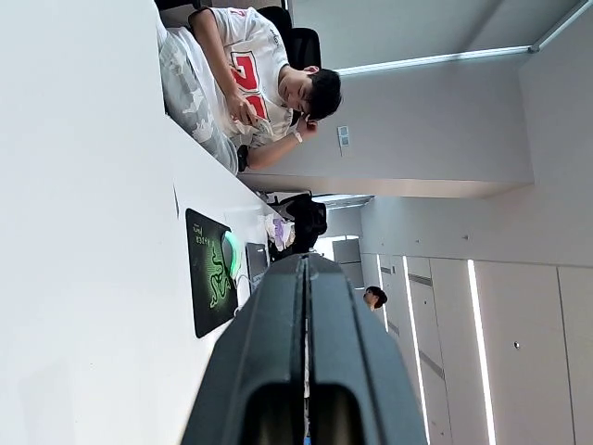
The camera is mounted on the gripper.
how far away is point (80, 57) from the camera in this shot
[1] 11.4 inches [2] 39.8 inches [3] 74.5 inches [4] 21.3 inches
1
Between point (75, 398) and point (80, 57), how far is it?
[1] 6.1 inches [2] 13.0 inches [3] 8.9 inches [4] 19.0 inches
2
the depth at point (204, 132)?
[1] 32.3 inches [2] 3.1 inches [3] 14.8 inches [4] 6.8 inches
1
